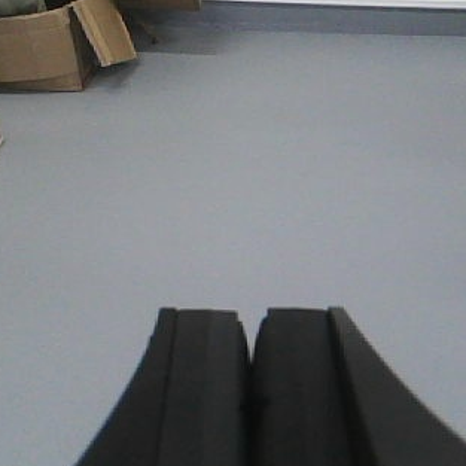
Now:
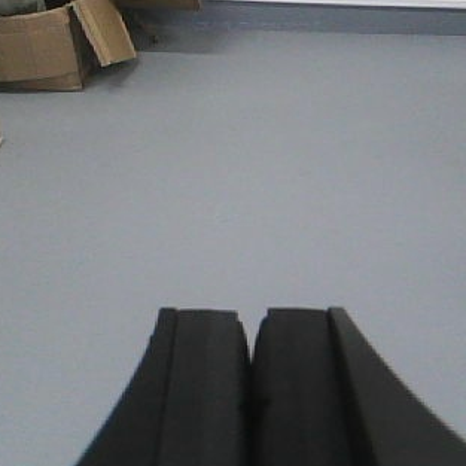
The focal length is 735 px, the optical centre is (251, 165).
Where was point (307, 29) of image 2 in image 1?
[307, 29]
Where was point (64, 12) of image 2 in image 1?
[65, 13]
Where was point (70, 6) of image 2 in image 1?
[71, 7]
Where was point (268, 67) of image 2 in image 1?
[268, 68]
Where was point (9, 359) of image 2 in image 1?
[9, 359]
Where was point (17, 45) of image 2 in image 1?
[17, 45]
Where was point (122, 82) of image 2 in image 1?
[123, 83]
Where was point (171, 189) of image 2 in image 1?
[172, 190]
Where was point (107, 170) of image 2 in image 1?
[108, 170]
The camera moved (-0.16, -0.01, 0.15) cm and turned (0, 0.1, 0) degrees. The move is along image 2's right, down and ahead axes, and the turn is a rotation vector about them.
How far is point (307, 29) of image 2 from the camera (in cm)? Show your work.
Same point in image 1: (307, 29)
Lens distortion: small
Without the rotation = (307, 29) rotated by (0, -0.1, 0) degrees = (306, 29)
Disparity in x = 306 - 307 = -1 px, too small to triangulate
Depth ≈ 273.3 cm
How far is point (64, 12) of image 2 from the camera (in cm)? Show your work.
Same point in image 1: (65, 13)
Lens distortion: small
Without the rotation = (65, 13) rotated by (0, -0.1, 0) degrees = (64, 13)
Disparity in y = 13 - 12 = 1 px, too small to triangulate
Depth ≈ 213.8 cm
